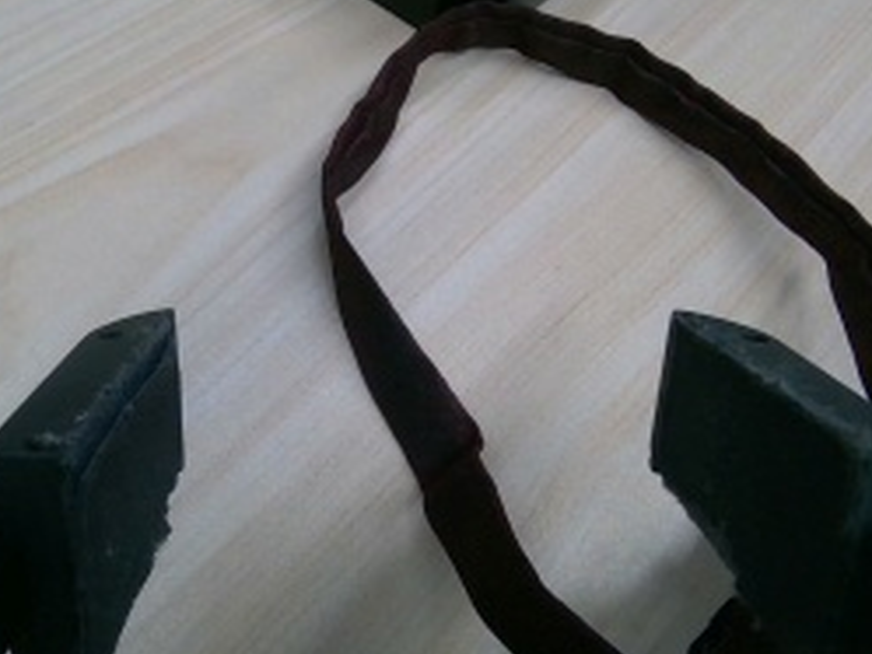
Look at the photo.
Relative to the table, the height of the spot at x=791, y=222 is 0 millimeters.
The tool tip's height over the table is 33 millimeters.
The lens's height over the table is 134 millimeters.
